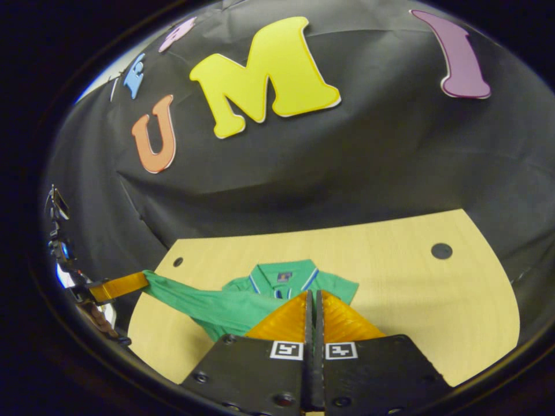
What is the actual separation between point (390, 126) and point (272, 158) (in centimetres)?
29.8

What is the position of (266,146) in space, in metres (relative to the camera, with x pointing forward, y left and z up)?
(0.442, 0.032, 0.174)

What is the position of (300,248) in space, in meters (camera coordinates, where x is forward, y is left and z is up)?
(0.484, -0.059, -0.123)

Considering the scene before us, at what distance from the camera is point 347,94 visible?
0.287m

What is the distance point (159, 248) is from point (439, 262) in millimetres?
1209

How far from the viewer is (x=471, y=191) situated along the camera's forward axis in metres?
0.285

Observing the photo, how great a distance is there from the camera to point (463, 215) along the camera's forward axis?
32.2 centimetres

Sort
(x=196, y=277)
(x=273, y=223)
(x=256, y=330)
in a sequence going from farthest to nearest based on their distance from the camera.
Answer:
(x=273, y=223), (x=196, y=277), (x=256, y=330)

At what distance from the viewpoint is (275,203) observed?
22.20 inches

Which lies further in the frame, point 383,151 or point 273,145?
point 273,145

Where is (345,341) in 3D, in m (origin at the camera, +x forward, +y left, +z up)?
(0.064, -0.029, -0.076)

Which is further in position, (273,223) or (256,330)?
(273,223)

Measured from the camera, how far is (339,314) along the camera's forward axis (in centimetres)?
9.4

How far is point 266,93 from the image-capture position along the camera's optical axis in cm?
34.5

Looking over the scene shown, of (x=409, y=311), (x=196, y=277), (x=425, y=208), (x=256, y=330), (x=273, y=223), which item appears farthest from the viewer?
(x=273, y=223)

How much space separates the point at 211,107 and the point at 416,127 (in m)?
0.505

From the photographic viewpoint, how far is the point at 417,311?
0.210m

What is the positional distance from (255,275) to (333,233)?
0.247 meters

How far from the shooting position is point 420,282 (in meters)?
0.255

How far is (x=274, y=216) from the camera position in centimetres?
60.6

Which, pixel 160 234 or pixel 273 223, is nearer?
pixel 273 223

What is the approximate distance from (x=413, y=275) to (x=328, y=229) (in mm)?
277

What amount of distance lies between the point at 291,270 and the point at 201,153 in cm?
45.9
